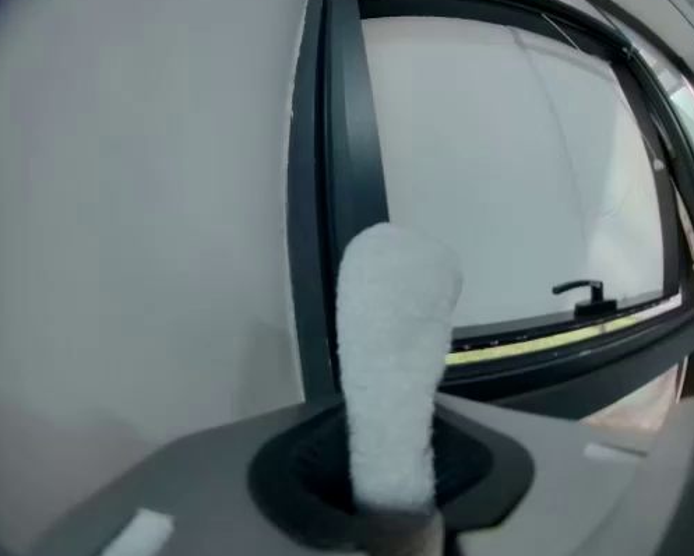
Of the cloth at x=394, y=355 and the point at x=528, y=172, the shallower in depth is the cloth at x=394, y=355.
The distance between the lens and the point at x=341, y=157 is 17.9 centimetres.
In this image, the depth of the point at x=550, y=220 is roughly 25.9 centimetres.
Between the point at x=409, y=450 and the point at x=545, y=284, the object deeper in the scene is the point at x=545, y=284.
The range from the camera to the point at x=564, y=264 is 25.7 centimetres.
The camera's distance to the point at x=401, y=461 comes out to 6.7 centimetres.
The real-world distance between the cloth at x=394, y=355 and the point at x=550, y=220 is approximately 39.6 centimetres.
